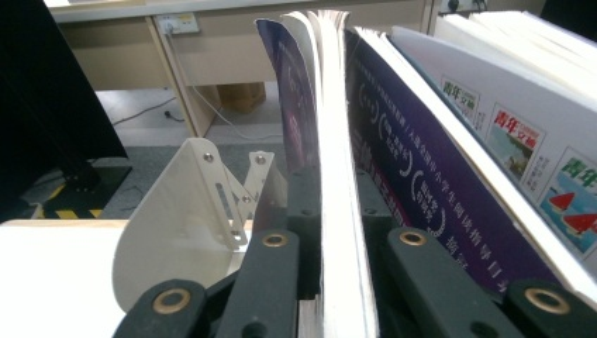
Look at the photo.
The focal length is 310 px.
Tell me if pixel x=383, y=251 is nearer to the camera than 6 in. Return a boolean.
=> true
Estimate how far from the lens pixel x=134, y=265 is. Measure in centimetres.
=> 20.2 cm, roughly.
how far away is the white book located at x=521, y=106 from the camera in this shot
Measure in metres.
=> Looks like 0.115 m.
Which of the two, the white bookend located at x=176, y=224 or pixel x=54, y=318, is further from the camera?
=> Pixel x=54, y=318.
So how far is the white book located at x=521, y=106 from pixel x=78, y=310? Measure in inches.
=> 17.4 in or so.
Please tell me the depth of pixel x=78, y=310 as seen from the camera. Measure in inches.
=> 13.5 in, roughly.
